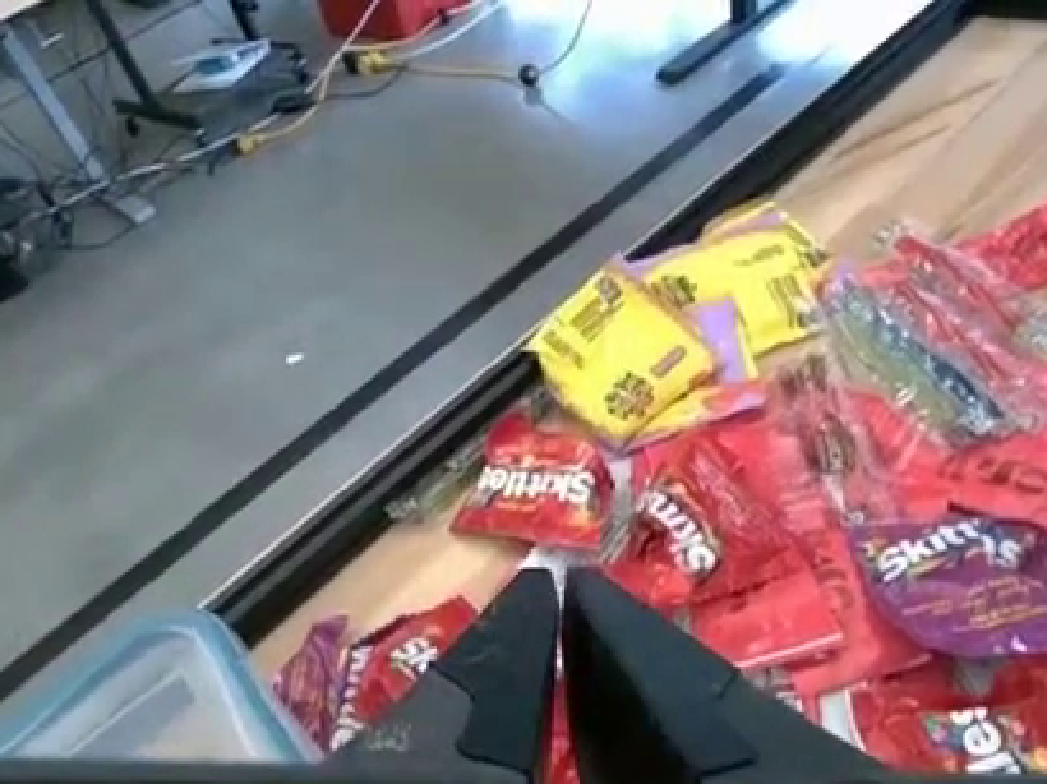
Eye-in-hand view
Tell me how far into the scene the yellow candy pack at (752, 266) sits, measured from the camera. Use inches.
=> 16.0in
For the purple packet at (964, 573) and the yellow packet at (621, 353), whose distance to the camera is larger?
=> The yellow packet
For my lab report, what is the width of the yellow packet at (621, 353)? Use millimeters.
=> 67mm
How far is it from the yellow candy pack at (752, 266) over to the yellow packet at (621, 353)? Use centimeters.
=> 8.6cm
